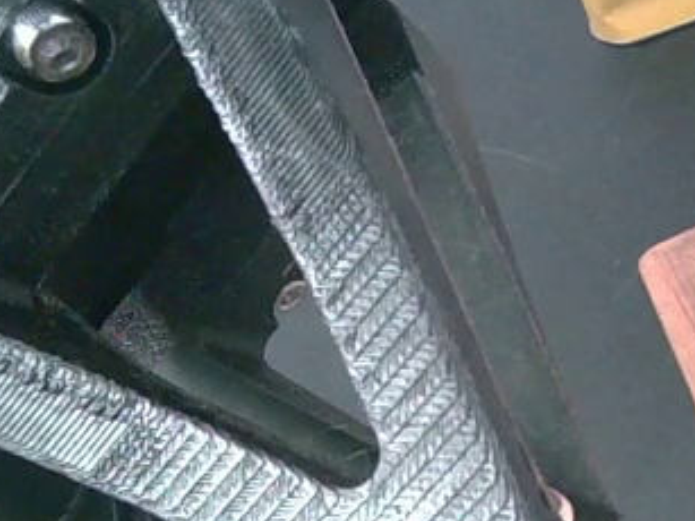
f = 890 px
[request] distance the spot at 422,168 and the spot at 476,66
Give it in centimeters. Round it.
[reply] 37cm.
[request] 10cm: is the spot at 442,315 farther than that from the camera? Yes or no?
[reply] No.
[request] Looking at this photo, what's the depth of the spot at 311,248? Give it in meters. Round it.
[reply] 0.08m.
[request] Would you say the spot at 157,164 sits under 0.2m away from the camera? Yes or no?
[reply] Yes.
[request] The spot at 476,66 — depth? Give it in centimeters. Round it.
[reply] 47cm.
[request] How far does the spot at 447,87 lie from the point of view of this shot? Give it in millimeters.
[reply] 121mm.
